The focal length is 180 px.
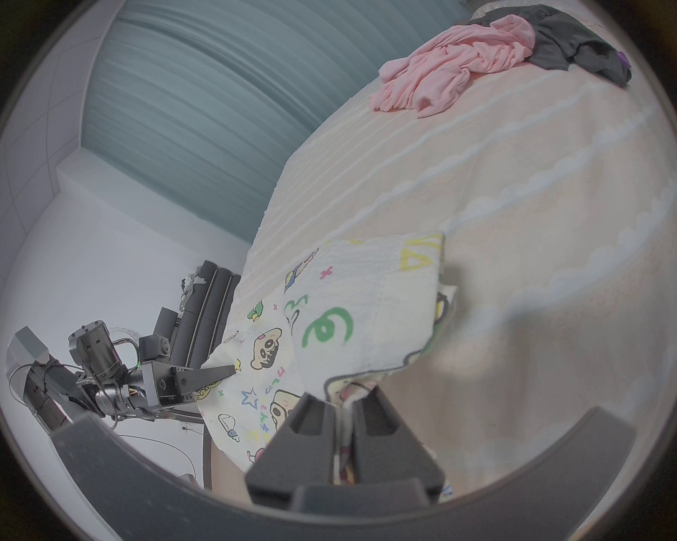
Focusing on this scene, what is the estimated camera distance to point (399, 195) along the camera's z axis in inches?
7.30

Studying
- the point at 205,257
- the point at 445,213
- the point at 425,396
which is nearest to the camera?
the point at 425,396

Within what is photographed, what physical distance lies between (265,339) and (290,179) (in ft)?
2.261

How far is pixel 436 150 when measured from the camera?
0.172 m

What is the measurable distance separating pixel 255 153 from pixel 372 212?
1.683 metres

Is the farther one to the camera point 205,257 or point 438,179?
point 205,257

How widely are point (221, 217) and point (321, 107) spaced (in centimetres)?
157.8

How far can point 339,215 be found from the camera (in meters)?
0.261

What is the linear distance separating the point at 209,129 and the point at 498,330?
197.2 cm

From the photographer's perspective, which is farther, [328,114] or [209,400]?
[328,114]

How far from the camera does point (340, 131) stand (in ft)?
1.635

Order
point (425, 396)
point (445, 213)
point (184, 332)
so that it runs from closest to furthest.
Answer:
point (425, 396) < point (445, 213) < point (184, 332)

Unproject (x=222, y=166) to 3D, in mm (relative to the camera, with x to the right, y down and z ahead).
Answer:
(-1086, -988, 1389)

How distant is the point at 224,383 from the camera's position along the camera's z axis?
6.27 inches

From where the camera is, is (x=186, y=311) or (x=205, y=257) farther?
(x=205, y=257)

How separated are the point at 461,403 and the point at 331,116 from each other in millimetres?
1209

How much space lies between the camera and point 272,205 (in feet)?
2.267

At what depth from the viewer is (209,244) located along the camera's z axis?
5.889 feet

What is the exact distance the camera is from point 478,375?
77 millimetres

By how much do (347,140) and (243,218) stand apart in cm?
191.8

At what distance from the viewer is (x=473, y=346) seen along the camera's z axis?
0.086 meters

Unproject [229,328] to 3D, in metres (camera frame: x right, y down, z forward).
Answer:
(-0.287, 0.152, 0.428)

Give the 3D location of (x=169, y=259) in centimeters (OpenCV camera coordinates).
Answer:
(-185.9, -13.0, 156.2)
